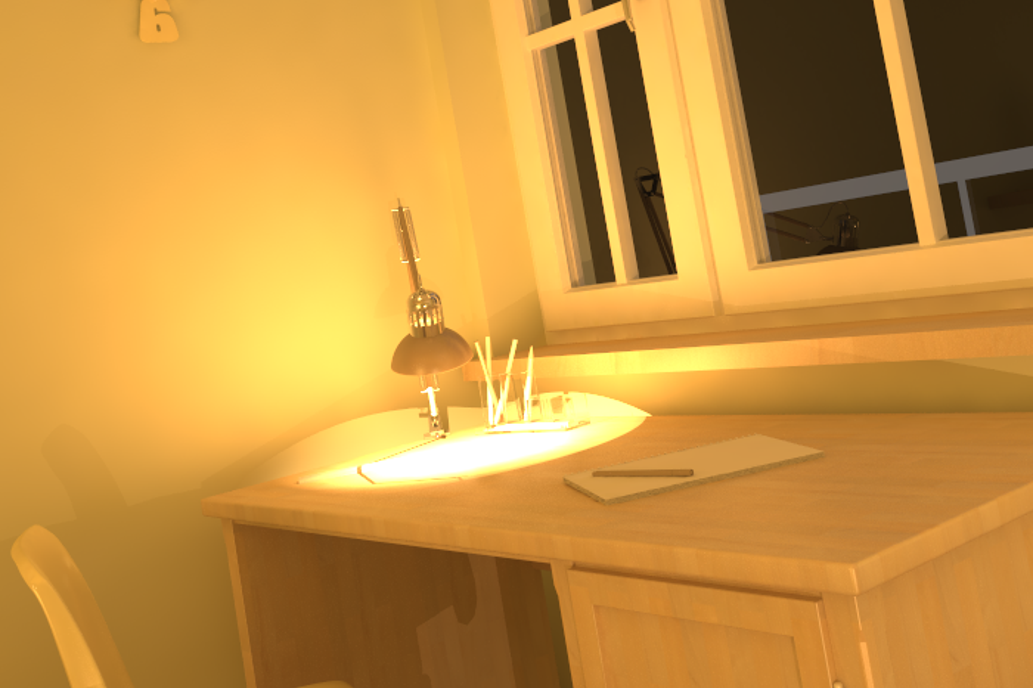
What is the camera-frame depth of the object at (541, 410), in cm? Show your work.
Edges: (486, 426), (590, 421)
Real span parallel to the image plane ≈ 19.4 cm
Apparent span = sqrt((590 - 486)^2 + (426 - 421)^2) = 104 px
Focal length ≈ 1310 px
Depth = focal length * real span / apparent span = 1310 * 19.4 / 104 = 244.4 cm
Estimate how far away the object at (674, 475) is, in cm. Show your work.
Edges: (579, 490), (798, 444)
Real span parallel to the image plane ≈ 30.0 cm
Apparent span = sqrt((798 - 579)^2 + (490 - 444)^2) = 224 px
Depth = focal length * real span / apparent span = 1310 * 30.0 / 224 = 175.4 cm
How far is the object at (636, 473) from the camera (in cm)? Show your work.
Edges: (592, 474), (693, 472)
Real span parallel to the image plane ≈ 13.4 cm
Apparent span = sqrt((693 - 592)^2 + (474 - 472)^2) = 101 px
Depth = focal length * real span / apparent span = 1310 * 13.4 / 101 = 173.8 cm
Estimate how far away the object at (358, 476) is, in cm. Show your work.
Edges: (296, 483), (460, 478)
Real span parallel to the image plane ≈ 28.6 cm
Apparent span = sqrt((460 - 296)^2 + (483 - 478)^2) = 164 px
Depth = focal length * real span / apparent span = 1310 * 28.6 / 164 = 228.5 cm
